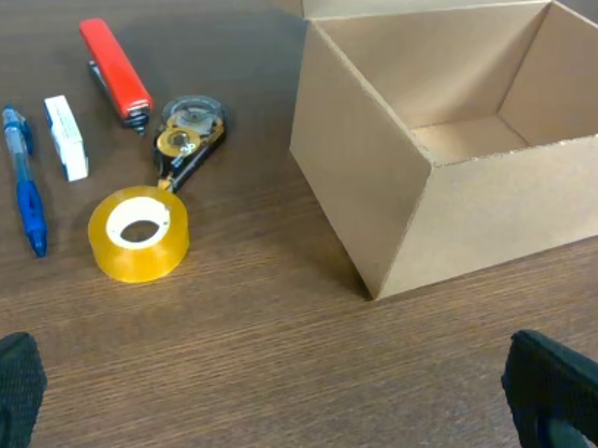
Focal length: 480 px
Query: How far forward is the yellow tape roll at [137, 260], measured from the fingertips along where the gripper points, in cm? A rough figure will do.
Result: about 14 centimetres
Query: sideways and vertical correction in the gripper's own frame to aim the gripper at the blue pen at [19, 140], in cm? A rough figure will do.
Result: left by 17 centimetres, down by 4 centimetres
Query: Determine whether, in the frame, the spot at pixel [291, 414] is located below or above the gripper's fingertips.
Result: below
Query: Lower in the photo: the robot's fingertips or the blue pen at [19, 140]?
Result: the robot's fingertips
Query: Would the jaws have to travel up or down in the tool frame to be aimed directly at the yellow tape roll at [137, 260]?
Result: down
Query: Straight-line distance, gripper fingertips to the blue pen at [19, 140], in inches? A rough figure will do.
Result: about 11 inches
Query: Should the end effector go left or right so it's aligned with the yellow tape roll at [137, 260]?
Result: left
